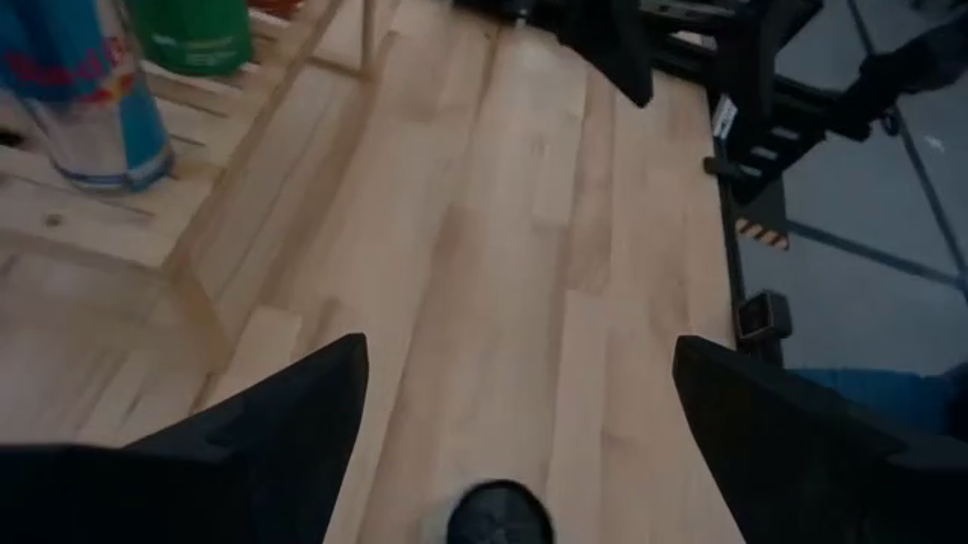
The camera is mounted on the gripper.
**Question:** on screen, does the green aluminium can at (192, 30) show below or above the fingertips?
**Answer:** Above

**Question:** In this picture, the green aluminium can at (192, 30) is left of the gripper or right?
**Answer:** Left

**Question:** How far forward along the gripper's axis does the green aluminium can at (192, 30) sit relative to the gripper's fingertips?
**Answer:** Approx. 204 mm

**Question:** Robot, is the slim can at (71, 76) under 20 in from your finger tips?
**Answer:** Yes

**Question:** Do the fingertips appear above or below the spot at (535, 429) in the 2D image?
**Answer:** Above

